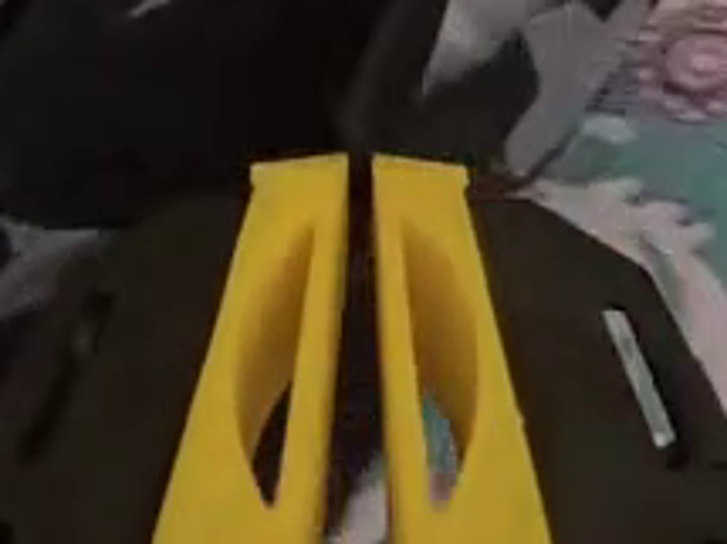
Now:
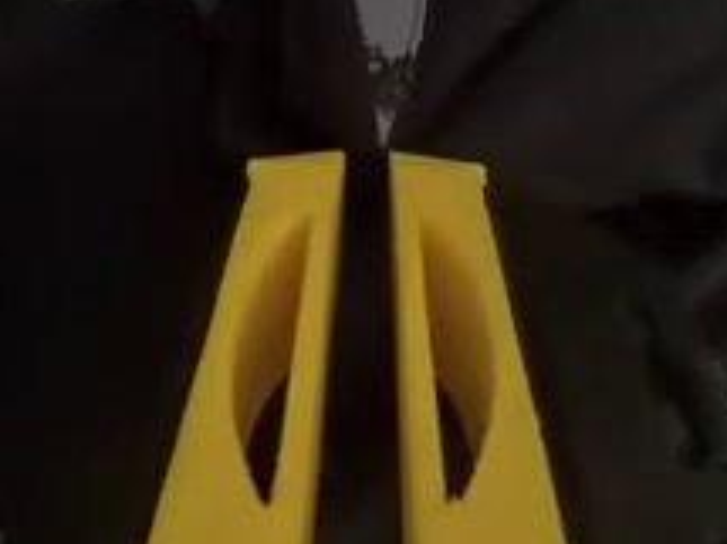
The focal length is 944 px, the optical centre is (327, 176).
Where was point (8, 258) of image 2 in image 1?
out of view
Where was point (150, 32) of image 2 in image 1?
out of view
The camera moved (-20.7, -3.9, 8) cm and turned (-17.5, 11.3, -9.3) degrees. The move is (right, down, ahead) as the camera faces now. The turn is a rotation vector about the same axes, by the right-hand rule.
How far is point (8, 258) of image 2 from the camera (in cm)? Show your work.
In image 1: out of view, so can't triangulate
Estimated depth ≈ 22.9 cm
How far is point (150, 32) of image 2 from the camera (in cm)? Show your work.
In image 1: out of view, so can't triangulate
Estimated depth ≈ 25.1 cm
